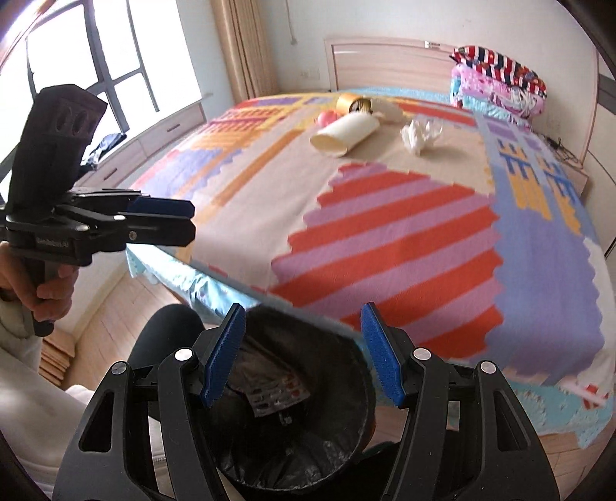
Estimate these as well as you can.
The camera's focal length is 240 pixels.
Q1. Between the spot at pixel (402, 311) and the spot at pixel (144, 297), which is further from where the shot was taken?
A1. spot at pixel (144, 297)

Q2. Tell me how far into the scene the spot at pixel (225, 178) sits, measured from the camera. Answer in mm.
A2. 290

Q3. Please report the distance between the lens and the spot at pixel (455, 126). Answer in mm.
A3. 304

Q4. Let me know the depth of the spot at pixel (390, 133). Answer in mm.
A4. 302

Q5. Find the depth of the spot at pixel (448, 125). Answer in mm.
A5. 307

